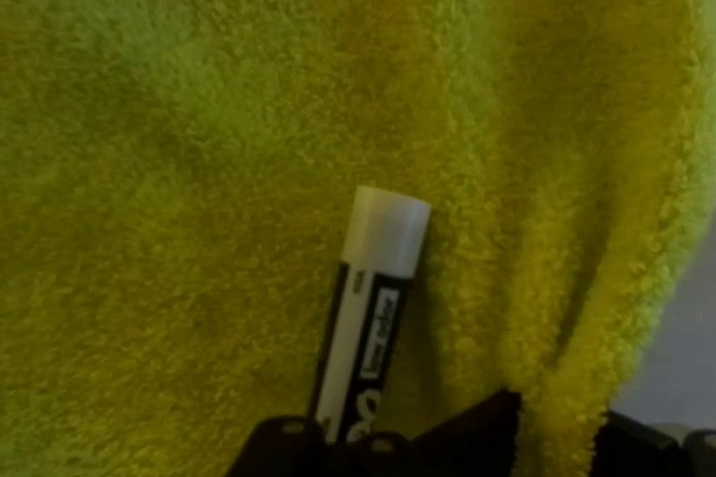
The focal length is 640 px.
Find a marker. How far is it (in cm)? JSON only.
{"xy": [388, 224], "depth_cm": 13.3}
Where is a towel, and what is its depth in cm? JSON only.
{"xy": [111, 150], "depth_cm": 14.4}
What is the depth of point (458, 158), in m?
0.144
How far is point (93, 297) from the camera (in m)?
0.147
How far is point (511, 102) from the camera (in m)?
0.144
